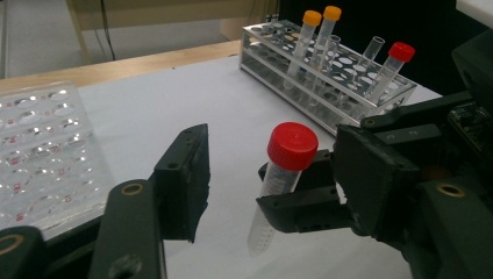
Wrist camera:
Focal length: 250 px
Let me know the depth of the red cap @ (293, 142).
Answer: The red cap @ (293, 142) sits about 10.5 centimeters away.
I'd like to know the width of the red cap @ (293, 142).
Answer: I'd say 1.9 centimeters.
